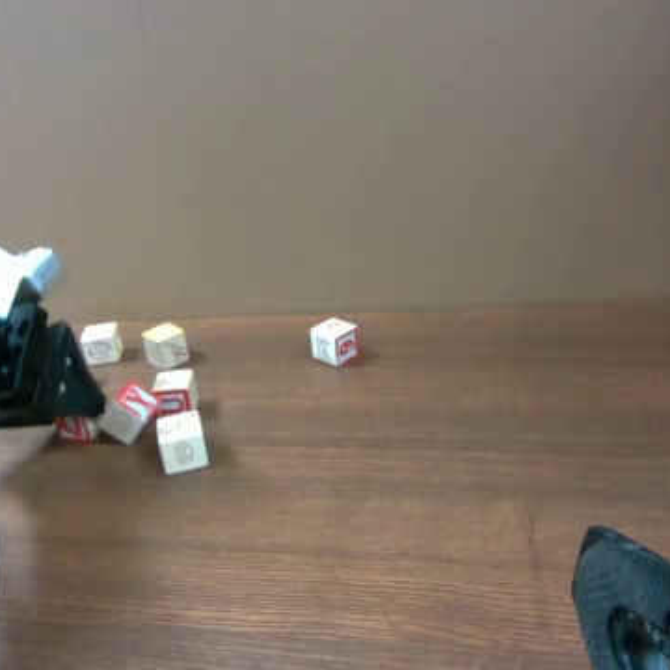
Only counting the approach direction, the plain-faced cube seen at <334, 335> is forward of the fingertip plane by 40.3 centimetres.
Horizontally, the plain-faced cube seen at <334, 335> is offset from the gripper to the right.
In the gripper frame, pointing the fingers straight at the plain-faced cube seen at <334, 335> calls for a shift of 4.0 centimetres to the right and 14.7 centimetres down.
